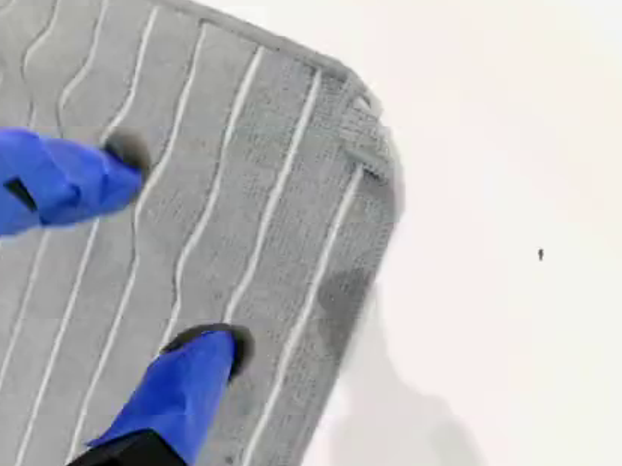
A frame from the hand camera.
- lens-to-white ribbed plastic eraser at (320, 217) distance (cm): no white ribbed plastic eraser visible
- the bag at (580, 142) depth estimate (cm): no bag in this image
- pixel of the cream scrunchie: not in this picture
